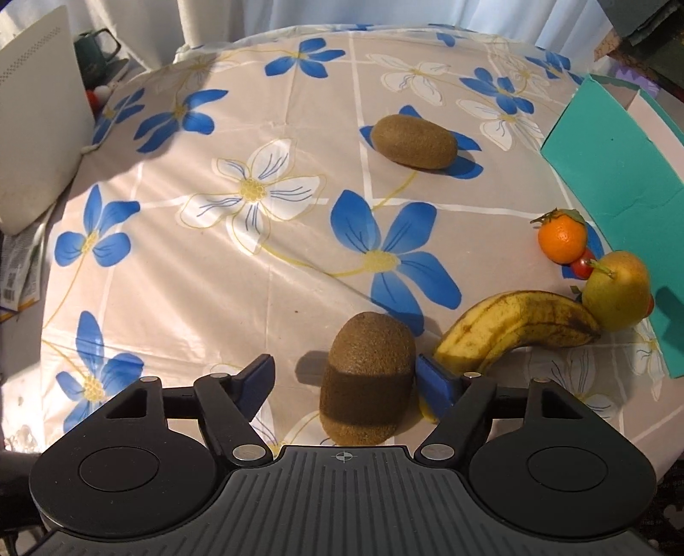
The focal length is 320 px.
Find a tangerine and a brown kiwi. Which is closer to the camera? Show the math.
Tangerine: pixel (562, 238), depth ≈ 19.1 cm
Brown kiwi: pixel (367, 380), depth ≈ 14.5 cm
Depths: 14.5 < 19.1
Closer to the camera: brown kiwi
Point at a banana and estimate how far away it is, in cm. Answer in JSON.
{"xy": [517, 327], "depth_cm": 16.1}
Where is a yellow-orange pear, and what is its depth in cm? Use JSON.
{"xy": [618, 291], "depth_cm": 15.5}
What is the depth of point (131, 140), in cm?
25.0
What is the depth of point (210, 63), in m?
0.31
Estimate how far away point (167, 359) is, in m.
0.17
